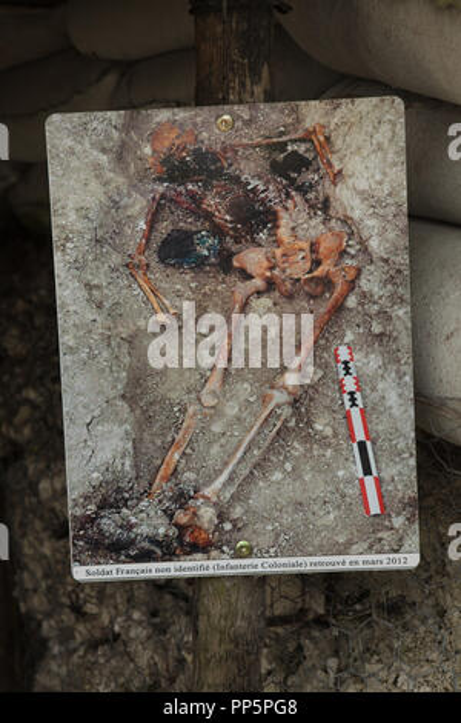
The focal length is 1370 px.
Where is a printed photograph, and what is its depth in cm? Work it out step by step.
Pixel: (235, 337)
Opposite edges: (226, 106), (245, 568)
Size in pixels = sqrt((245 - 226)**2 + (568 - 106)**2) = 462 px
Actual size ~ 39.0 cm
Distance from the camera = focal length * actual size / size in pixels = 1370 * 39.0 / 462 = 115.6 cm
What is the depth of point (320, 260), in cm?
115.2
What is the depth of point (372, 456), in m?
1.160
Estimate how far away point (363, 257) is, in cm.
115.3
